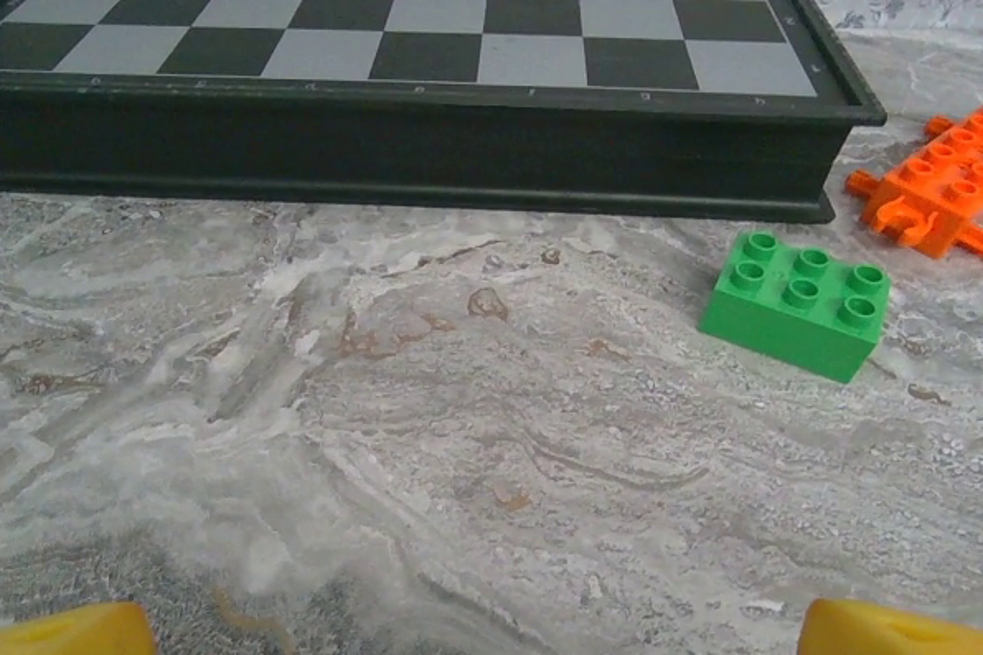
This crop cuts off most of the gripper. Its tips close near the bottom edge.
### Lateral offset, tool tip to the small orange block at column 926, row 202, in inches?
right 6

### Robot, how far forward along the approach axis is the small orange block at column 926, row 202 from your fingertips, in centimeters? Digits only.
17

